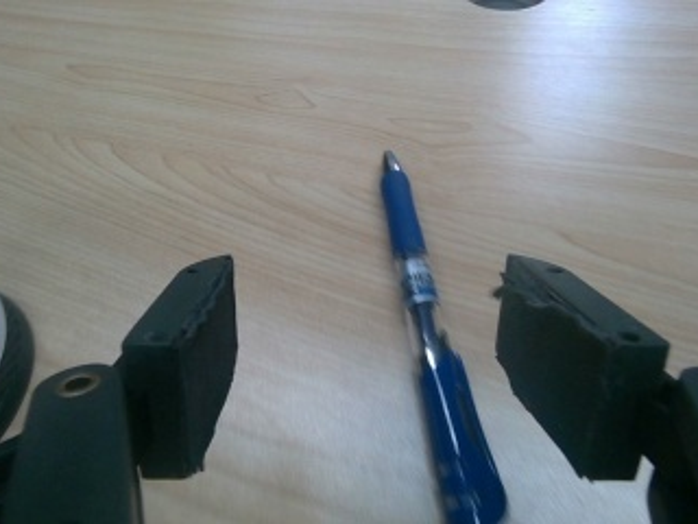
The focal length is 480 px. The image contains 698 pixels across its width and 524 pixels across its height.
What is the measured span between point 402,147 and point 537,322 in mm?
139

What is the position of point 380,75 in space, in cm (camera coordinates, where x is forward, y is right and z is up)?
(24.2, 1.6, 9.5)

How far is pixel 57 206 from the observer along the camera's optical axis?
0.200 meters

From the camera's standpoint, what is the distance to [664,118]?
20.9 centimetres

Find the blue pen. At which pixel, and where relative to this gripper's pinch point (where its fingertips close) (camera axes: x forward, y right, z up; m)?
(417, 328), offset (0.035, 0.017, -0.014)

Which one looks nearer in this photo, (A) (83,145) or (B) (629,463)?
(B) (629,463)

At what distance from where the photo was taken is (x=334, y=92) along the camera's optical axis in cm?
23.5

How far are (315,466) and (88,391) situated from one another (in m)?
0.085

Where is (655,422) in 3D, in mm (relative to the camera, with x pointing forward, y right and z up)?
(69, 44, -23)

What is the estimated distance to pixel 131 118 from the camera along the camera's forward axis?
233 mm

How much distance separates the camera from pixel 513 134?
20.9cm

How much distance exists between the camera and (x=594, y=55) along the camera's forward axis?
240mm

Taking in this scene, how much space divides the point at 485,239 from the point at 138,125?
0.174 m

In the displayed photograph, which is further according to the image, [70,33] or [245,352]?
[70,33]

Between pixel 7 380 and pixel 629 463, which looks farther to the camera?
pixel 7 380

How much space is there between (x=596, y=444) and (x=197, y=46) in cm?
27.9

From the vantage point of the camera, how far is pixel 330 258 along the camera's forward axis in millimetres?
175

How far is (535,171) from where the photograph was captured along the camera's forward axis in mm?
195
